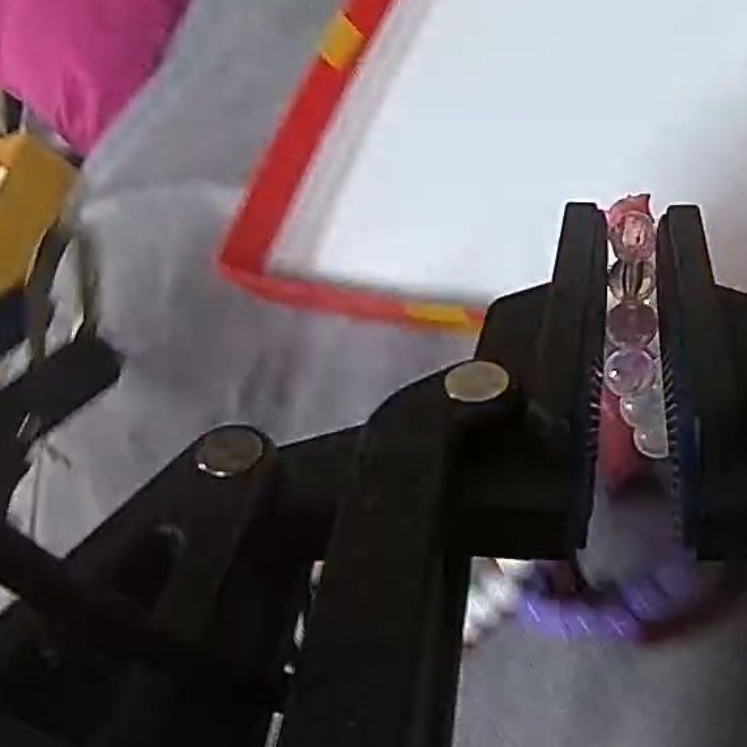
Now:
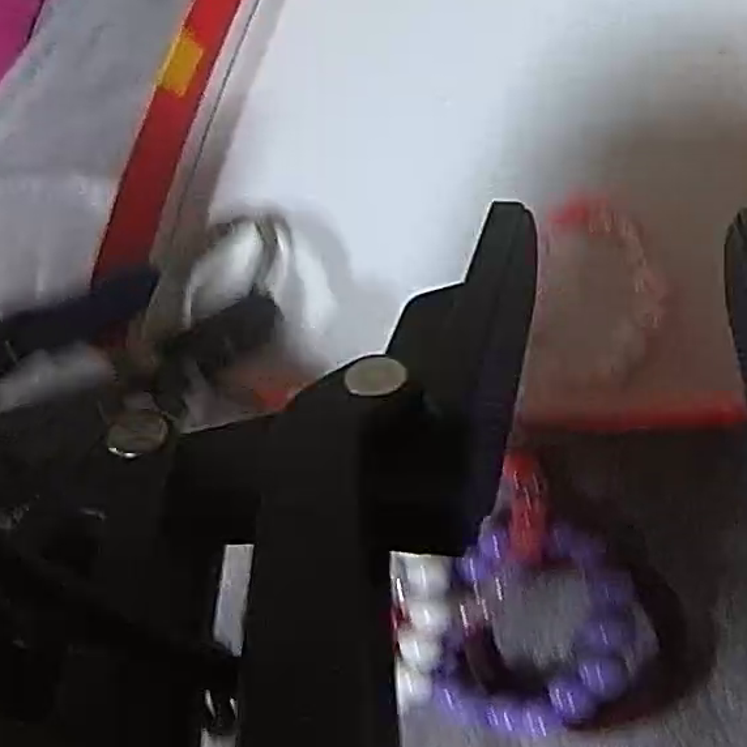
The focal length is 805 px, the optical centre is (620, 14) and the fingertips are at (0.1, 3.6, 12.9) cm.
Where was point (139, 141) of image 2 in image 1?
[269, 154]
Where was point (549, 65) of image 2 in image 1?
[654, 76]
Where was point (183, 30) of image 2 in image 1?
[317, 54]
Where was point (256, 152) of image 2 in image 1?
[382, 161]
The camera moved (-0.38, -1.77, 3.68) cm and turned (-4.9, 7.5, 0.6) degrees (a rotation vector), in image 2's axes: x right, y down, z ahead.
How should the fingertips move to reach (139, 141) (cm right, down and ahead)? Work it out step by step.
Match in image 1: (269, 154)
Lens distortion: too large to triangulate
Depth ≈ 27.0 cm
Right of the camera ≈ -18.8 cm
Down from the camera ≈ 5.0 cm
Offset = (right, down, depth) - fingertips = (-18.8, 5.0, 27.0) - (0.1, 3.6, 12.9) = (-18.9, 1.4, 14.1) cm
Would closing now pinch that exact spot? no
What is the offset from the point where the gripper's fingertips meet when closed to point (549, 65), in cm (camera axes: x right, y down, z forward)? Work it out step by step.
Match in image 1: (654, 76)
Lens distortion: small
Without the rotation = (654, 76) rotated by (4.9, -7.5, -0.6) degrees = (549, 7)
Disparity in y = 7 - 65 = -58 px
Pixels from centre = 7 - 14 = -7 px
Depth = (focal length * move down - pixels from centre * move ahead) / disparity = (805 * (-1.77) - (-7) * 3.68) / (-58) = (-1424.85 - (-25.76)) / (-58) = -1399.09 / (-58) = 24.1 cm
Right of the camera = (x - centre x) * depth / focal length = (549 - 620) * 24.1 / 805 = -2.1 cm
Down from the camera = (y - centre y) * depth / focal length = (65 - 14) * 24.1 / 805 = 1.5 cm
Offset = (right, down, depth) - fingertips = (-2.1, 1.5, 24.1) - (0.1, 3.6, 12.9) = (-2.2, -2.1, 11.2) cm
Would closing now pinch that exact spot? no
